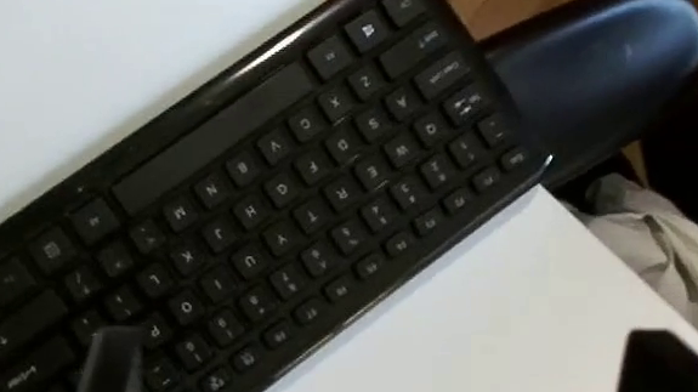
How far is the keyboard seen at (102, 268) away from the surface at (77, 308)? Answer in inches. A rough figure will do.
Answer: 1 in
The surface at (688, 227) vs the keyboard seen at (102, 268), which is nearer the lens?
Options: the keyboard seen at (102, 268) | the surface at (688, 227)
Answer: the keyboard seen at (102, 268)
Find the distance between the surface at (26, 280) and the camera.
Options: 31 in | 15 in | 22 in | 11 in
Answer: 15 in
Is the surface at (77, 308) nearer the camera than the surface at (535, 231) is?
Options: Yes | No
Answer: Yes
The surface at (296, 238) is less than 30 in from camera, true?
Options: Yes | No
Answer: Yes
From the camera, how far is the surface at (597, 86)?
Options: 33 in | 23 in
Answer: 23 in
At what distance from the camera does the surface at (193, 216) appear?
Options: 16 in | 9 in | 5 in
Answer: 16 in
